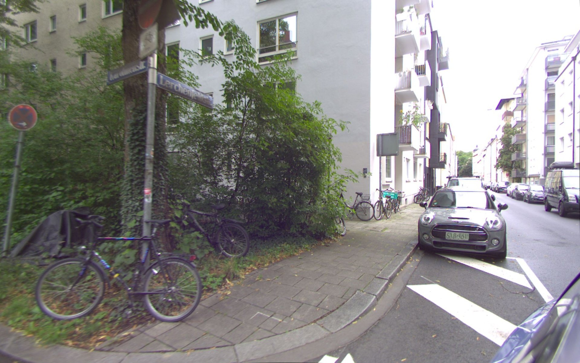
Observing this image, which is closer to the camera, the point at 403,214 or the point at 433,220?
the point at 433,220

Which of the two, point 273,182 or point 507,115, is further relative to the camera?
point 507,115

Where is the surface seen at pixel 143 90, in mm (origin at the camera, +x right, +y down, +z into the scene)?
(-1971, -1157, 4144)

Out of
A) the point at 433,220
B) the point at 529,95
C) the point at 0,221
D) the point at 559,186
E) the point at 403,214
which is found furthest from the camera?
the point at 529,95

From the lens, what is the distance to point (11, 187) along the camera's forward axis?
17.3ft

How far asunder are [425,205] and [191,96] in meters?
6.45

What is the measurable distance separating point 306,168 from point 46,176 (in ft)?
17.4

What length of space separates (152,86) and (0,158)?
4.73m

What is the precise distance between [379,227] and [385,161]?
432cm

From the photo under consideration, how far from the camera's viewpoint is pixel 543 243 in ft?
24.5

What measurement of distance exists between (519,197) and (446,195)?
25933mm

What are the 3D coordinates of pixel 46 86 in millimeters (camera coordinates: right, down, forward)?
(-6258, -2286, 7820)

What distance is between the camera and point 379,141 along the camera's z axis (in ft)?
37.7

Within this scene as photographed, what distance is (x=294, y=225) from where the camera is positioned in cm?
778

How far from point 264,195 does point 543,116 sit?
48518 millimetres

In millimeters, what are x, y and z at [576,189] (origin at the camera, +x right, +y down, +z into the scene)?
(13625, 504, 14065)

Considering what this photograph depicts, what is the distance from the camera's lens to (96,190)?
19.6 ft

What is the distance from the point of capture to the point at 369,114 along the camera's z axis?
11.0 meters

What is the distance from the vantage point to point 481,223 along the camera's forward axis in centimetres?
603

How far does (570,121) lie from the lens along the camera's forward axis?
29041 mm

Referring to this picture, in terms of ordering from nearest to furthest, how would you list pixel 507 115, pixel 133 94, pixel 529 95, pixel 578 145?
pixel 133 94
pixel 578 145
pixel 529 95
pixel 507 115

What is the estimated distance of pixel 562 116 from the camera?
104 ft

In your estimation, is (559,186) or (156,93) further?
(559,186)
